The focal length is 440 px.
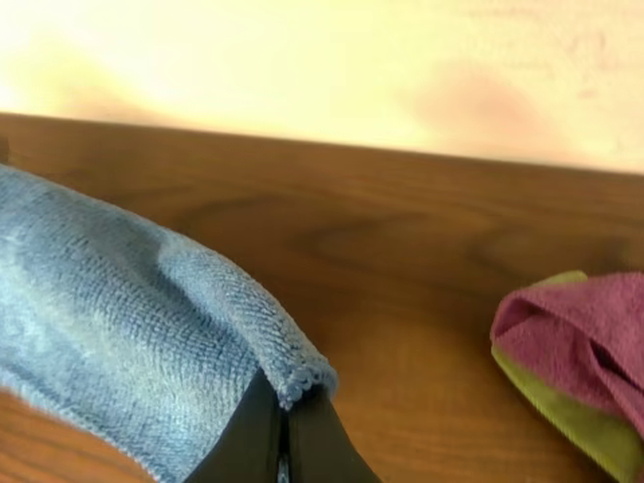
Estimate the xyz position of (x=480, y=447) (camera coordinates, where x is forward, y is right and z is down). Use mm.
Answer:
(278, 98, 128)

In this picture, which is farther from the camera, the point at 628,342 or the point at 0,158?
the point at 0,158

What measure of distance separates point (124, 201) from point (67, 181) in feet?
0.220

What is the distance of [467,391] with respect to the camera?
294mm

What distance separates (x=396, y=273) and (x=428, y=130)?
141mm

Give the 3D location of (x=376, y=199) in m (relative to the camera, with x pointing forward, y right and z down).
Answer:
(0.369, 0.045, -0.035)

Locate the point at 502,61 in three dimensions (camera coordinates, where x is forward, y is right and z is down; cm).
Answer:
(33.7, 13.4, -13.5)

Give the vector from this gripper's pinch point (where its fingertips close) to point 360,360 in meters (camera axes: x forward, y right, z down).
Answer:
(0.211, 0.035, 0.048)

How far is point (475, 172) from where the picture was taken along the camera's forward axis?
14.93 inches

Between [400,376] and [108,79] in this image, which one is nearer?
[400,376]

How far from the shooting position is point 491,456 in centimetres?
27.5

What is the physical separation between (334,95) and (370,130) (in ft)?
0.158

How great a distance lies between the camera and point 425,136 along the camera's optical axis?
0.399 m

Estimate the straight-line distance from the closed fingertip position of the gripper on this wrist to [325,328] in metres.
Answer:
0.224

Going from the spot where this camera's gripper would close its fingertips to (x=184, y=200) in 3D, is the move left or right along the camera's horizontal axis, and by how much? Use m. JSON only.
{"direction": "left", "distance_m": 0.113}

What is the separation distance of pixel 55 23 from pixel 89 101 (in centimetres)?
7.8

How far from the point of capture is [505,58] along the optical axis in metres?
0.335

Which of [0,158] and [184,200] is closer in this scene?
[184,200]

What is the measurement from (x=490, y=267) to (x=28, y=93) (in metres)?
0.472

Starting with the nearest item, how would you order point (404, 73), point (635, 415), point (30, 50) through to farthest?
point (635, 415) < point (404, 73) < point (30, 50)

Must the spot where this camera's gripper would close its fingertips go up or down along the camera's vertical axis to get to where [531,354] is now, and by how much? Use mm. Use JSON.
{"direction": "down", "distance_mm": 34}

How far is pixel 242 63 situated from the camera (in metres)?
0.366

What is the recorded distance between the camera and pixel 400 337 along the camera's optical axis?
0.313 meters

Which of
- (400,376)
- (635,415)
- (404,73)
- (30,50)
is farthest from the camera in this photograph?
(30,50)

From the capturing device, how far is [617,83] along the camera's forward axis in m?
0.338

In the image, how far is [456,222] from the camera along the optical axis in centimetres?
35.7

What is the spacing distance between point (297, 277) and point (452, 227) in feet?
0.424
